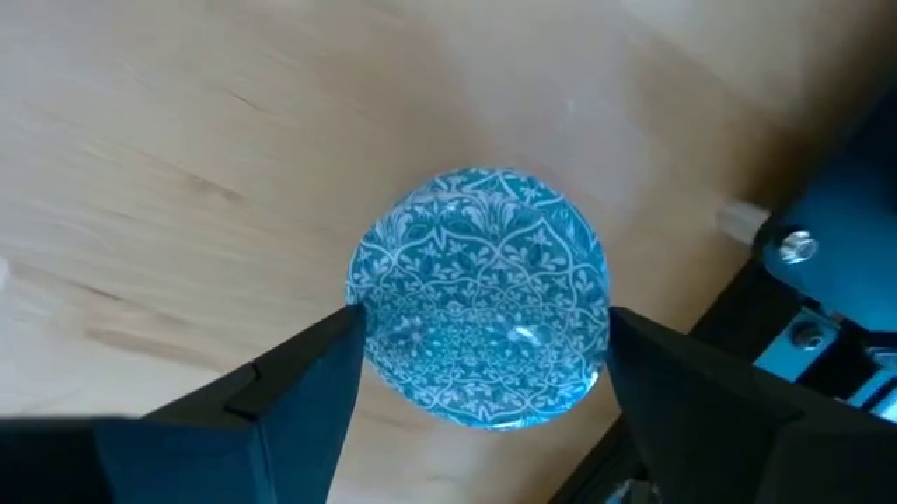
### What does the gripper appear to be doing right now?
It seems to be grasping or about to grasp a round patterned object between its two fingers.

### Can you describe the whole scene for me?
Two dark gripper fingers reach in from the bottom of the view, on either side of a shiny round teal object decorated with white floral designs. Beneath is a light wood-grain surface, and on the right there is some dark blue and black equipment with visible metal screws.

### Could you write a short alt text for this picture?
A round teal object with a white floral pattern sits between two dark gripper fingers above a pale wooden surface.

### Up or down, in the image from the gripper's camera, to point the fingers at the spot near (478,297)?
up

